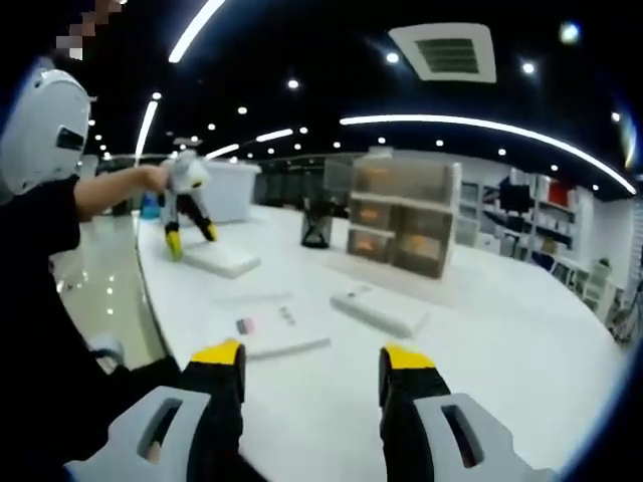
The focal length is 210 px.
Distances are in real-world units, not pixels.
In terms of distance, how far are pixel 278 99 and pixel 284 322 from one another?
14.225 feet

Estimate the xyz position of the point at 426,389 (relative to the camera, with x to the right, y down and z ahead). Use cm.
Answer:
(4.3, 5.4, 6.0)

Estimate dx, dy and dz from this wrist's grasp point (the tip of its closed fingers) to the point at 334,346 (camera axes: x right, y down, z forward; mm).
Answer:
(6, 37, 56)

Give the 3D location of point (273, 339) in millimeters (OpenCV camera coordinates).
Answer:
(-36, 81, 172)

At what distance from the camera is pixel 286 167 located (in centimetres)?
575.4

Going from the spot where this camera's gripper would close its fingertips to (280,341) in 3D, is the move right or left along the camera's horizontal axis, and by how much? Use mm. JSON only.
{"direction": "left", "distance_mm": 41}

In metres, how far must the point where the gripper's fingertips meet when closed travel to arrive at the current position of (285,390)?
0.058

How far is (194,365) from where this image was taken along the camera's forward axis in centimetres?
7.0

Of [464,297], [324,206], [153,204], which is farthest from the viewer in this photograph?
[153,204]

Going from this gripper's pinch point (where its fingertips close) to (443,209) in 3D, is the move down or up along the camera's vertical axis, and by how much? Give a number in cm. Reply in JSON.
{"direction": "up", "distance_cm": 12.7}

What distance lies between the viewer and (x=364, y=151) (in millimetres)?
5098

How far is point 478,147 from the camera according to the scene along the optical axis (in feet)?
11.300

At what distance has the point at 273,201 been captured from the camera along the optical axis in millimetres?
6001

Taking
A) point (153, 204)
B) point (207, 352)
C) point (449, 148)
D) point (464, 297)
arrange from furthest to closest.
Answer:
point (449, 148)
point (153, 204)
point (464, 297)
point (207, 352)

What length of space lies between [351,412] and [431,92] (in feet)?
12.156

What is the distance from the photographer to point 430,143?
4136 mm

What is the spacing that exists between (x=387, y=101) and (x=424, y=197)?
3.704 meters

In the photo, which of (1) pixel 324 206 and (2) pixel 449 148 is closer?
(1) pixel 324 206

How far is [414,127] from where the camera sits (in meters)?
3.835

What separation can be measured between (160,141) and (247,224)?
6501 millimetres

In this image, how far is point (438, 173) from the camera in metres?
0.329

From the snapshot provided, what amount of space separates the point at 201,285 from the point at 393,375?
27.8 centimetres

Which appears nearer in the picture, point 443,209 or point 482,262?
point 443,209

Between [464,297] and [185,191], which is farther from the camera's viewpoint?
[185,191]

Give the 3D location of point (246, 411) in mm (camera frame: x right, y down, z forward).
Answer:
(-45, 106, 104)

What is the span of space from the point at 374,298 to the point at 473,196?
5166 mm

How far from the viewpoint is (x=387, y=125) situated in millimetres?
4044
